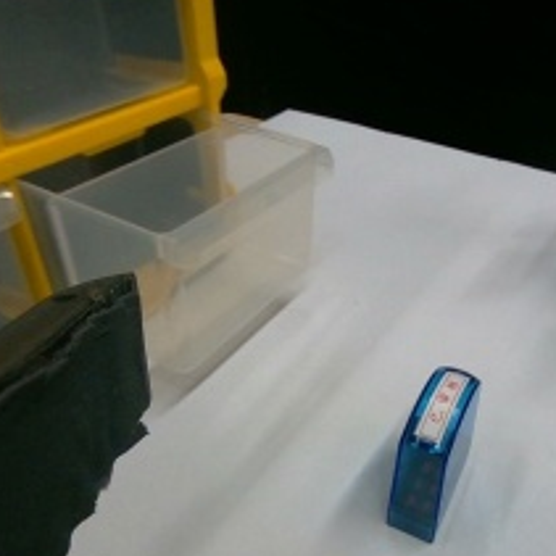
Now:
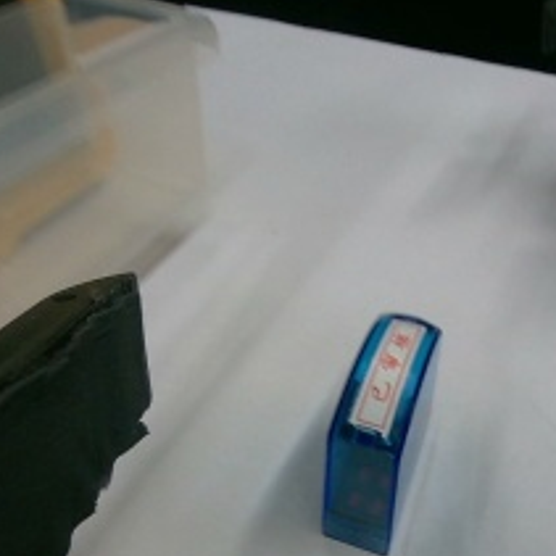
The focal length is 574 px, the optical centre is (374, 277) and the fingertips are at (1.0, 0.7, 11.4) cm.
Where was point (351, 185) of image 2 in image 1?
[418, 268]
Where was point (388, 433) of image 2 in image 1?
[439, 444]
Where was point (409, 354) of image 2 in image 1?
[457, 394]
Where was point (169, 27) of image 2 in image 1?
[300, 155]
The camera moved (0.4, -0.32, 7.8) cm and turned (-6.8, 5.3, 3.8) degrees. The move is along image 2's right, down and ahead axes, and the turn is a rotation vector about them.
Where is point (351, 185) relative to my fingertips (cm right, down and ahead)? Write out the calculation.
Match in image 1: (418, 268)
Lens distortion: small
With the camera's turn undone = (418, 268) rotated by (6.8, -5.3, -3.8) degrees = (362, 198)
Disparity in y = 198 - 185 = 13 px
Pixels from centre = 198 - 277 = -79 px
Depth = (focal length * move down - pixels from centre * move ahead) / disparity = (574 * (-0.32) - (-79) * 7.8) / 13 = (-183.68 - (-616.2)) / 13 = 432.52 / 13 = 33.3 cm
Right of the camera = (x - centre x) * depth / focal length = (351 - 374) * 33.3 / 574 = -1.3 cm
Down from the camera = (y - centre y) * depth / focal length = (185 - 277) * 33.3 / 574 = -5.3 cm
Offset = (right, down, depth) - fingertips = (-1.3, -5.3, 33.3) - (1.0, 0.7, 11.4) = (-2.3, -6.0, 21.9) cm
Between the fingers? no
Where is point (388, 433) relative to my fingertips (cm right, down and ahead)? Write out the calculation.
Match in image 1: (439, 444)
Lens distortion: small
With the camera's turn undone = (439, 444) rotated by (6.8, -5.3, -3.8) degrees = (393, 369)
Disparity in y = 369 - 433 = -64 px
Pixels from centre = 369 - 277 = 92 px
Depth = (focal length * move down - pixels from centre * move ahead) / disparity = (574 * (-0.32) - 92 * 7.8) / (-64) = (-183.68 - 717.6) / (-64) = -901.28 / (-64) = 14.1 cm
Right of the camera = (x - centre x) * depth / focal length = (388 - 374) * 14.1 / 574 = 0.3 cm
Down from the camera = (y - centre y) * depth / focal length = (433 - 277) * 14.1 / 574 = 3.8 cm
Offset = (right, down, depth) - fingertips = (0.3, 3.8, 14.1) - (1.0, 0.7, 11.4) = (-0.7, 3.1, 2.7) cm
Between the fingers? no
